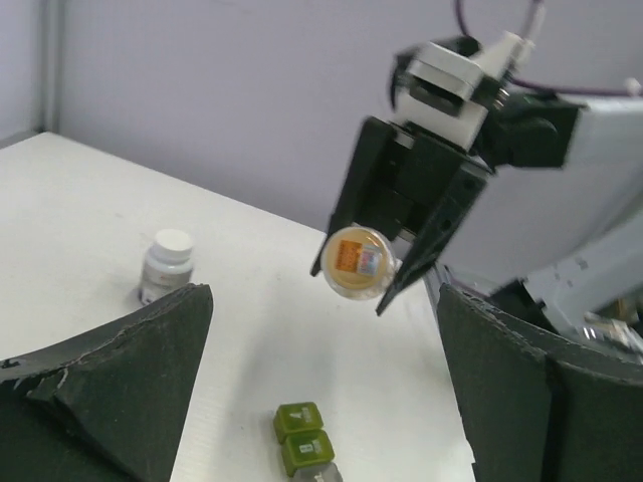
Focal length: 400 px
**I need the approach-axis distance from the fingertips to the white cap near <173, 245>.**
170 mm

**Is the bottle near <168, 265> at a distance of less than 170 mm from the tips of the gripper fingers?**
No

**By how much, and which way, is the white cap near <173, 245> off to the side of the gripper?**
Left 152 mm

